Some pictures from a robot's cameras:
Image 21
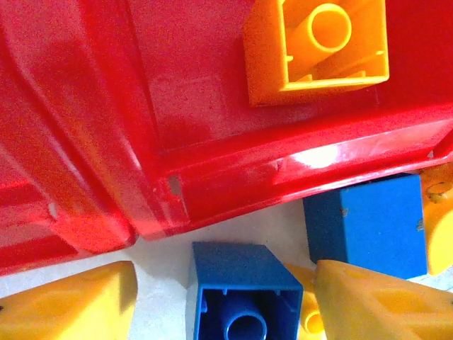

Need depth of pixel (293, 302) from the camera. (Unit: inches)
3.3 inches

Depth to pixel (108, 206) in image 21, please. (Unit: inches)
2.5 inches

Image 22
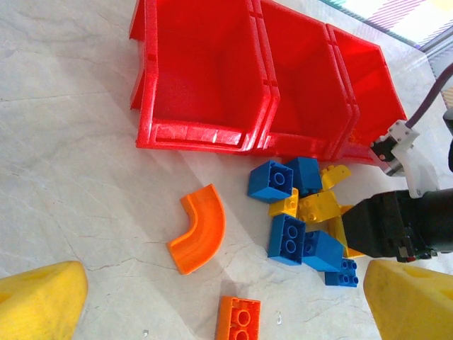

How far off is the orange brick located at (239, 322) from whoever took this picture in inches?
9.5 inches

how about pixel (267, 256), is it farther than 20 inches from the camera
no

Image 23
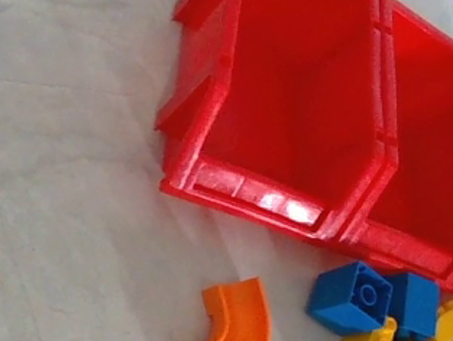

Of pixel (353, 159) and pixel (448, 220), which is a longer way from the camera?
pixel (448, 220)

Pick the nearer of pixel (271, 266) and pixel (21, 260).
pixel (21, 260)

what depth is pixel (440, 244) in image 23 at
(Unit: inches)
17.0 inches

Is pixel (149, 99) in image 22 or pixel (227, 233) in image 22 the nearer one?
pixel (149, 99) in image 22

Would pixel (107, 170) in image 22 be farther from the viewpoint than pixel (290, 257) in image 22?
no

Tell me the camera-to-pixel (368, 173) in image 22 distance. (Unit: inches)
17.2 inches

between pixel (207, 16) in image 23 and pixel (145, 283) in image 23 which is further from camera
pixel (207, 16) in image 23

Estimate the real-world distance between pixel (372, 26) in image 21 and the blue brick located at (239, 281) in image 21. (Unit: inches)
3.3 inches

